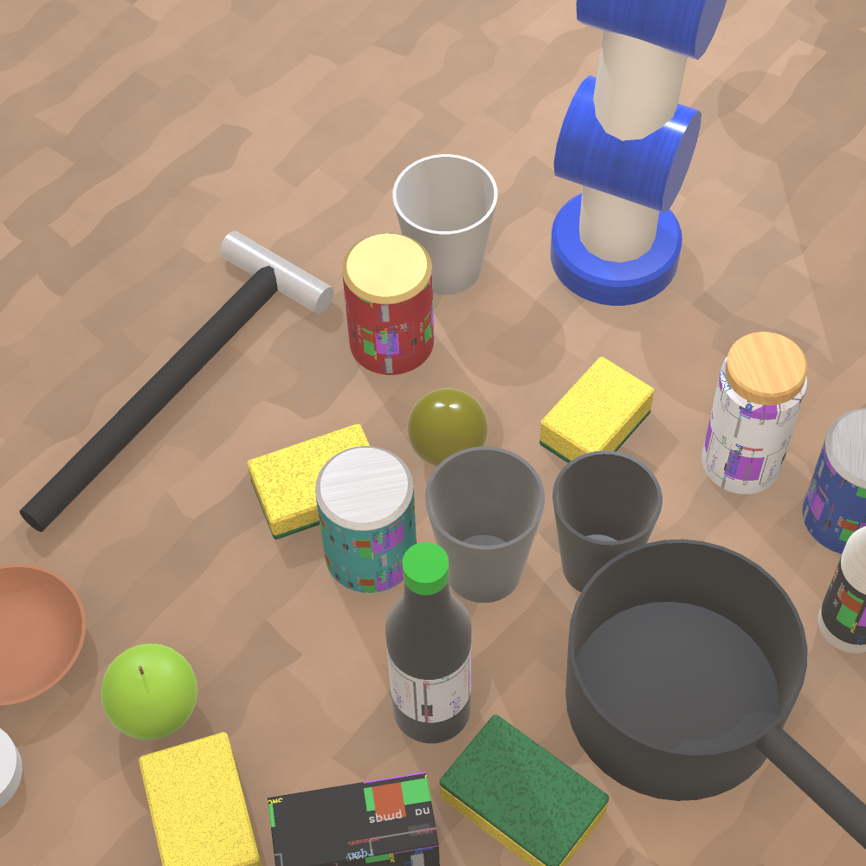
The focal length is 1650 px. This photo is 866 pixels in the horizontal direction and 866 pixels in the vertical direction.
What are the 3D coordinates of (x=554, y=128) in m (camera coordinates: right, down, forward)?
(0.117, -0.292, 1.578)

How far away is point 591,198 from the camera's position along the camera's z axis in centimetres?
139.5

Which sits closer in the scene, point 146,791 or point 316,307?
point 146,791

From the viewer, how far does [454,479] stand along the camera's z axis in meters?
1.265

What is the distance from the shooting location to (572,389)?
1.371 meters

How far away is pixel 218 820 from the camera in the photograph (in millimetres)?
1172

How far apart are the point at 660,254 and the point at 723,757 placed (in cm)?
48.9

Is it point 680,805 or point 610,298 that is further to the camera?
point 610,298

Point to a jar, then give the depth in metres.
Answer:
(754, 412), 1.249 metres

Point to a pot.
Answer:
(693,676)

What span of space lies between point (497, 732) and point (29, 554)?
413 mm

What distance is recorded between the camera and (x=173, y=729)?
1.219m

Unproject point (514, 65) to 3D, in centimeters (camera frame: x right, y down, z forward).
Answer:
(8.1, -36.2, 162.4)

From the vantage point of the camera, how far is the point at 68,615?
1292mm

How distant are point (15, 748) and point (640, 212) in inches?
26.15

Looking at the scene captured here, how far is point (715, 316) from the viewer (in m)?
1.453

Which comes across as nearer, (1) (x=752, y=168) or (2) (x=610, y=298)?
(2) (x=610, y=298)

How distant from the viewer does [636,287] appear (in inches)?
56.57

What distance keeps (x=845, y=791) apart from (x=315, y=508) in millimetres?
466
